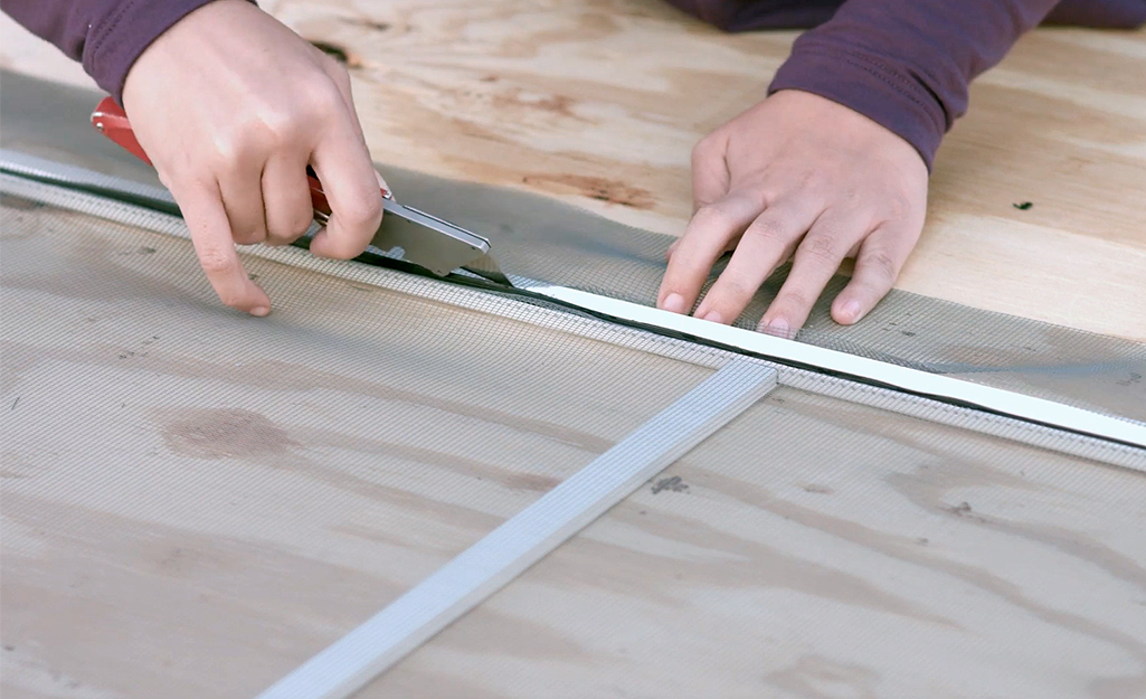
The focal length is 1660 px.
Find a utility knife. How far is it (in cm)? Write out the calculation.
Pixel: (391, 232)
Endpoints: (92, 114), (511, 283)
Span in the image = √((511 − 92)² + (283 − 114)²) = 452 px
Real span ≈ 17.0 cm
Depth = focal length × real span / span in the image = 1660 × 17.0 / 452 = 62.4 cm
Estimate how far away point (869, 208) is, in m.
0.659
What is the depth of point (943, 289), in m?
0.659
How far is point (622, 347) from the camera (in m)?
0.614
